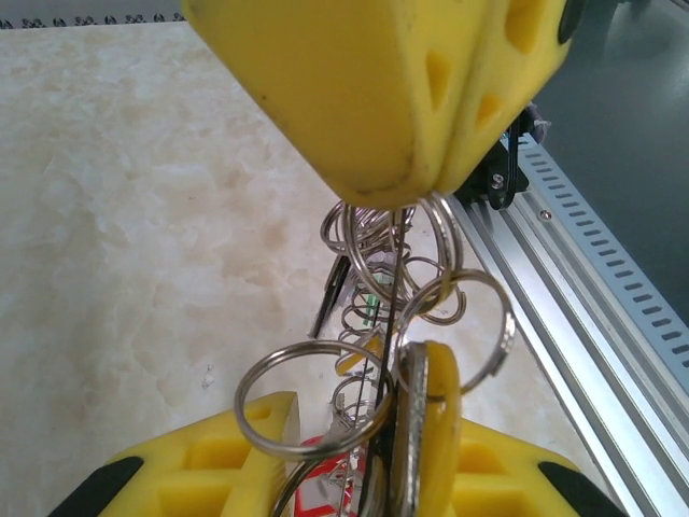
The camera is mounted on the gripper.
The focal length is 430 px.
hey which is further back, the surface at (268, 386) or the surface at (403, 434)
Tell me briefly. Farther: the surface at (268, 386)
Quick one: the keys @ (409, 430) or the surface at (634, 105), which is farther out from the camera? Tell me briefly. The surface at (634, 105), by depth.
For this image, determine the depth of the surface at (603, 254). Tell me briefly. 349 mm.
Less than 40 mm from the camera: is that where the surface at (440, 371) is? Nope
what's the real distance the surface at (603, 254) to the keys @ (409, 430)
Tell me briefly. Somewhere around 352 mm.
From this vantage point, how far off is the surface at (294, 227)? Tell me briefly. The camera is 335 mm from the surface at (294, 227).
How far back from the lens is the surface at (457, 100)? Tell me briefly. About 53 mm from the camera.
